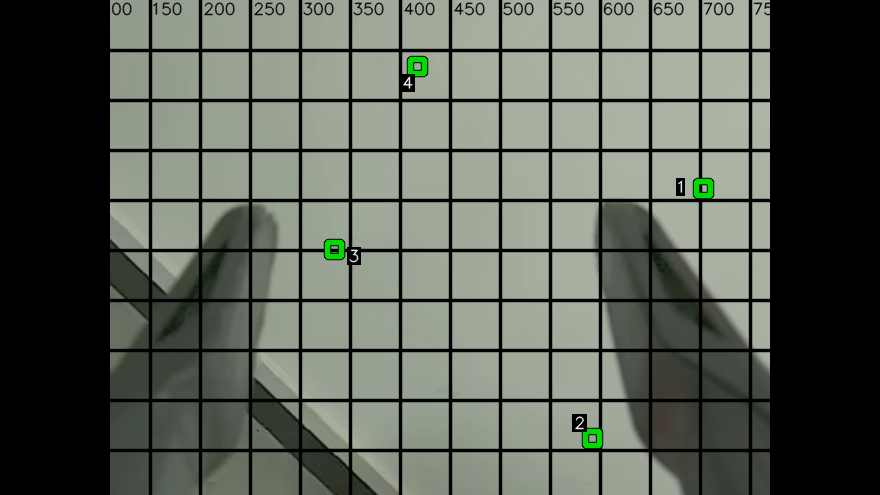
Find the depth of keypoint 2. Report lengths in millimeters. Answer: 932 mm.
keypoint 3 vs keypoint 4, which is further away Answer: Keypoint 3.
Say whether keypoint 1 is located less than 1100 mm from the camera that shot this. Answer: Yes.
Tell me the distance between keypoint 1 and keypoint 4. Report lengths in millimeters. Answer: 293 mm.
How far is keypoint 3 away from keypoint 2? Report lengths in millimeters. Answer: 378 mm.
